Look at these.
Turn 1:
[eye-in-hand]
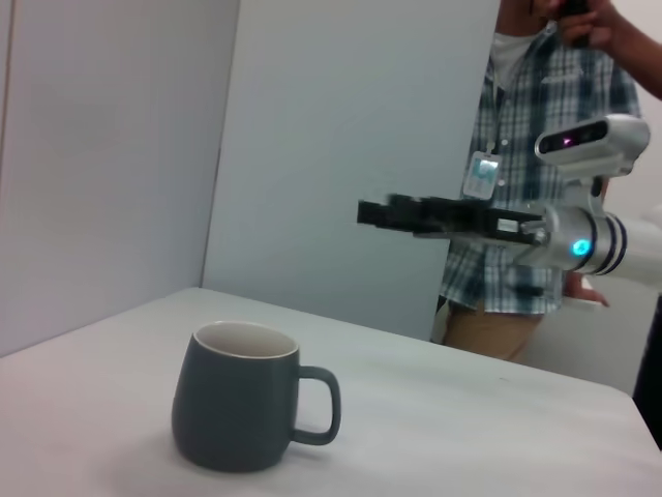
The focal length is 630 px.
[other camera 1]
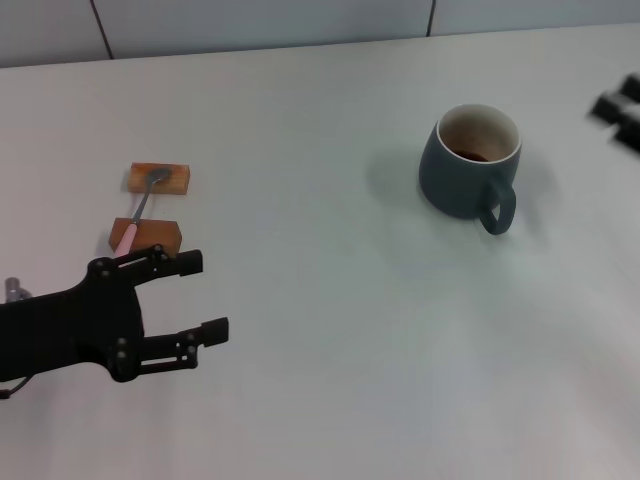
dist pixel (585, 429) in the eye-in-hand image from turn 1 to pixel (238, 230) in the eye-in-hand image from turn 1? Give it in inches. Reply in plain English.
approx 20.7 inches
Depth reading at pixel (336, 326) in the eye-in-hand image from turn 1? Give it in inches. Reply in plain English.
Its depth is about 32.8 inches.
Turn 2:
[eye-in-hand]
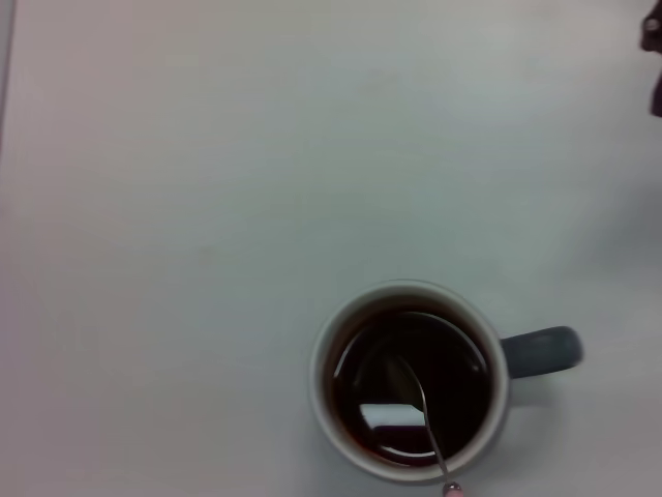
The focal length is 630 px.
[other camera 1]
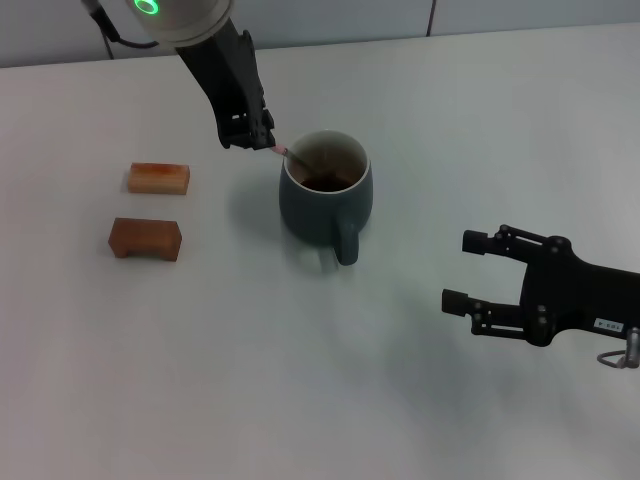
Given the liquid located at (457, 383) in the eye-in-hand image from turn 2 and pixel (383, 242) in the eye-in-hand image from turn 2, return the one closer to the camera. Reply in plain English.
The liquid located at (457, 383) in the eye-in-hand image from turn 2 is nearer the lens.
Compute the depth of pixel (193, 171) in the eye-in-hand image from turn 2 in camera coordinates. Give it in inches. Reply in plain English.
Depth: 15.3 inches.
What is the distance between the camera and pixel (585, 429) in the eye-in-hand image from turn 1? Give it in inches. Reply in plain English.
Depth: 24.6 inches.
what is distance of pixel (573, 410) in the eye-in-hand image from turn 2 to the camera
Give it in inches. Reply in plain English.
It's roughly 12.5 inches from the lens.
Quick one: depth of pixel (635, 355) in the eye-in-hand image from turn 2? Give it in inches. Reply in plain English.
12.5 inches, roughly.
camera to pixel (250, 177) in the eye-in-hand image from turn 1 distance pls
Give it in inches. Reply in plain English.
35.8 inches or so.
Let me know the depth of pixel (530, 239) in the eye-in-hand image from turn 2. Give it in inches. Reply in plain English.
Approximately 13.4 inches.
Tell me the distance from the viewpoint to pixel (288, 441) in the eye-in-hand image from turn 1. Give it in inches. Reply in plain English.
It's roughly 18.8 inches from the lens.
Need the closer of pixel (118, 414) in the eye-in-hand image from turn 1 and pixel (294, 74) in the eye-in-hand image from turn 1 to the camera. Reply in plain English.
Going with pixel (118, 414) in the eye-in-hand image from turn 1.
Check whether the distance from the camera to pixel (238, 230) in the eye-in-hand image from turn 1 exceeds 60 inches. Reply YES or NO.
NO
